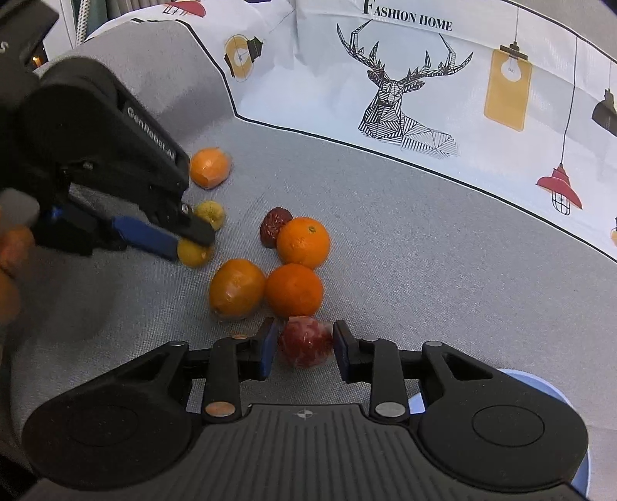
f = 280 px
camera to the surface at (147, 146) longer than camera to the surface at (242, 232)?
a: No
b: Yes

a: No

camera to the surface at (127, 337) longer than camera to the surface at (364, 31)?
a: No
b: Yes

a: No

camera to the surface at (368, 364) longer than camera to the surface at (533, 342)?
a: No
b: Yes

a: No

